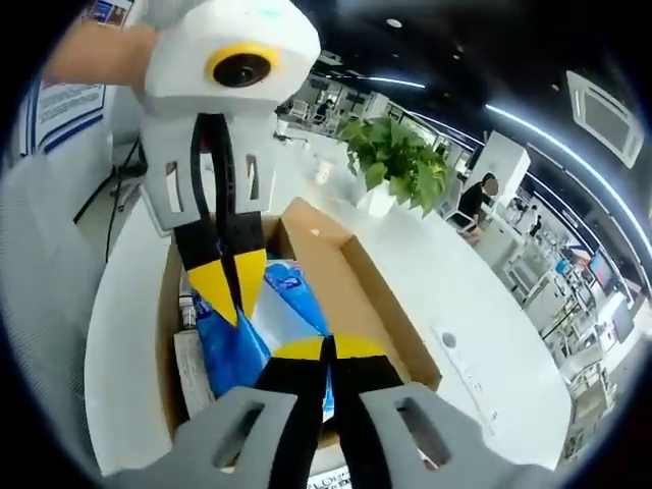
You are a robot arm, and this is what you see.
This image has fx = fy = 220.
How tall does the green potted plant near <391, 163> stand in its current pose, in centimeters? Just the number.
26.8
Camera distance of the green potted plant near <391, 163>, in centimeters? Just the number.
51.8
